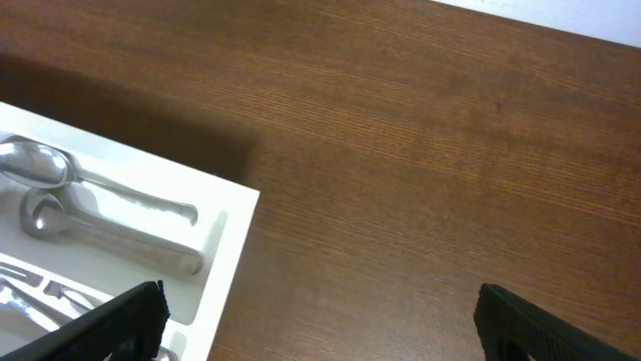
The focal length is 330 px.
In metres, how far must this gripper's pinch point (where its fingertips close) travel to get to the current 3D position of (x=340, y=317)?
0.206

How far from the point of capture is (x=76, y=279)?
27.1 cm

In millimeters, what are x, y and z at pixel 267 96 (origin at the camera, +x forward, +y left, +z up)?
(299, 46, 76)

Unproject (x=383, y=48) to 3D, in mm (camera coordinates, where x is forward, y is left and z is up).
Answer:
(293, -59, 118)

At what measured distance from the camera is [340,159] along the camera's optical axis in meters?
0.290

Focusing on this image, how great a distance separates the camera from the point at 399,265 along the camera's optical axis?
28.0cm

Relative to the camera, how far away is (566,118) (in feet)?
0.907

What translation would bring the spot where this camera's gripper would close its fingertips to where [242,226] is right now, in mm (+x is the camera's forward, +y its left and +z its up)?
(149, 56, 0)

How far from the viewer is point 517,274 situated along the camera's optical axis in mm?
272

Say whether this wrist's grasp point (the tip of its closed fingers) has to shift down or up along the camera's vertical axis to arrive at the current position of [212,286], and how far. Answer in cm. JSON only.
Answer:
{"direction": "down", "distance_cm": 4.6}

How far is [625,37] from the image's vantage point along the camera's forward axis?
10.81 inches

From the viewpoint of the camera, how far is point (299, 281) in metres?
0.287

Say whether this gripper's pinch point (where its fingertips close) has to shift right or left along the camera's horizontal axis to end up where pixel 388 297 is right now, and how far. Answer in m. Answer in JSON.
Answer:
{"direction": "right", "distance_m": 0.061}

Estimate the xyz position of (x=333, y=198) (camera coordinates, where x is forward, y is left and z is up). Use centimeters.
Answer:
(28.9, -1.4, -1.7)

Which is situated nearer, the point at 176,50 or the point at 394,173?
the point at 394,173

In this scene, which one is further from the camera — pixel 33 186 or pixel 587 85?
pixel 33 186

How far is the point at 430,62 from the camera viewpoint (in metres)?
0.289

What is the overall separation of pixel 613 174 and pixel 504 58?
133 millimetres

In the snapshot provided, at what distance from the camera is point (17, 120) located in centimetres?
26.4

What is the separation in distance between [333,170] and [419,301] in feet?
0.441

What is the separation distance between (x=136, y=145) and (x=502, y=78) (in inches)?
13.35

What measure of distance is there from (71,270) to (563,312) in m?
0.417

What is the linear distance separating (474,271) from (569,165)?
12.1cm

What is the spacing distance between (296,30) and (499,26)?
0.594ft

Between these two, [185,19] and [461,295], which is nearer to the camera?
[461,295]
